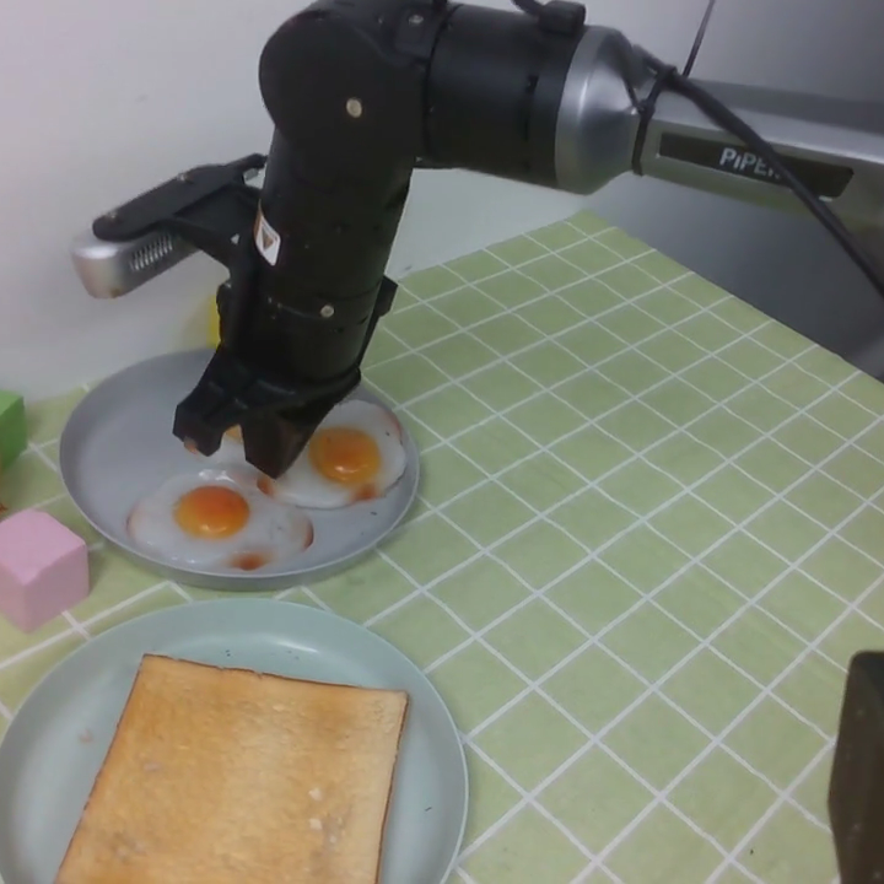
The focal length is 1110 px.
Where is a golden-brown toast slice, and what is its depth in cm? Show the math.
Position in the image: (242, 790)
Opposite edges: (102, 769), (386, 810)
Size in the image = sqrt((386 - 102)**2 + (810 - 769)**2) = 287 px
Real size ~ 11.1 cm
Distance from the camera = focal length * real size / size in the image = 1110 * 11.1 / 287 = 42.9 cm
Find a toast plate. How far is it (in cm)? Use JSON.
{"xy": [291, 640], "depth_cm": 51.3}
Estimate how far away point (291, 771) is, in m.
0.448
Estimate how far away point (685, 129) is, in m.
0.370
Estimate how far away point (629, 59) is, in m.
0.380
